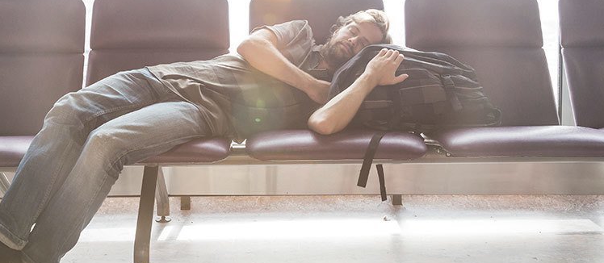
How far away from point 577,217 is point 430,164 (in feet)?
1.90

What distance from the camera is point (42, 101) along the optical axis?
214 centimetres

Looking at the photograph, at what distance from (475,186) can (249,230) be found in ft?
3.43

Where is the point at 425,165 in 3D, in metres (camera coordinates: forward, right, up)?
(2.60, 0.52, -0.15)

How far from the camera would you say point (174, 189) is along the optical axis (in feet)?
8.33

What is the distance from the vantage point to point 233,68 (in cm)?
184

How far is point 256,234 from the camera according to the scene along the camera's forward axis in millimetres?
2064

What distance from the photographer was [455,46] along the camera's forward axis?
2.29 metres

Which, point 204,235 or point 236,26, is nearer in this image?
point 204,235

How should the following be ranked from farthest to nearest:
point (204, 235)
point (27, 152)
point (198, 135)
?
point (204, 235), point (198, 135), point (27, 152)

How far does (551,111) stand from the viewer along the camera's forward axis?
87.0 inches

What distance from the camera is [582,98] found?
90.0 inches

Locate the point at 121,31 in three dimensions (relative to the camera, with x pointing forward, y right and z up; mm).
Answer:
(2222, -672, 375)

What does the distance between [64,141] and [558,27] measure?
1988 mm

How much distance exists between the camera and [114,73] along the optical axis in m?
2.20

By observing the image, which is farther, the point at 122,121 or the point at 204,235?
the point at 204,235

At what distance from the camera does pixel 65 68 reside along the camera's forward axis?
2194 millimetres

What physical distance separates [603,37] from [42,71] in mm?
2090

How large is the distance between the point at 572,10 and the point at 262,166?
1343 mm

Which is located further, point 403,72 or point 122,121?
point 403,72

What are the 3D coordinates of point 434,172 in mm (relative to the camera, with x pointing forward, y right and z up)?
(2622, 560, -175)

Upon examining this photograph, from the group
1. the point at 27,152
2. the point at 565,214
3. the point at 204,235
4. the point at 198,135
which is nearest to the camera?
the point at 27,152

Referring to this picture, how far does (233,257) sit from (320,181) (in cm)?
88
